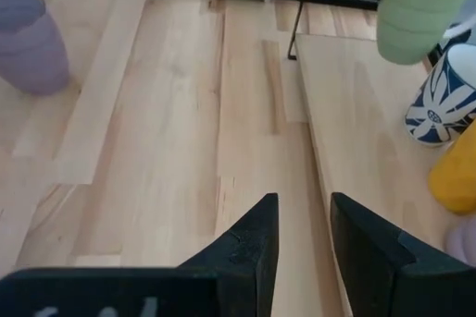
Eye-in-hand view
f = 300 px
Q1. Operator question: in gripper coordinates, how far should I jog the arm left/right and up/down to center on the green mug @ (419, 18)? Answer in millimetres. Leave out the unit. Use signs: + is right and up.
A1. [134, 77]

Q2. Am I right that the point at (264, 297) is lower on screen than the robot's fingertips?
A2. yes

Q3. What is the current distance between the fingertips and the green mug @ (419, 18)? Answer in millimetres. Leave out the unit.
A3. 288

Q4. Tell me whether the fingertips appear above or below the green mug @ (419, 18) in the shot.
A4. below

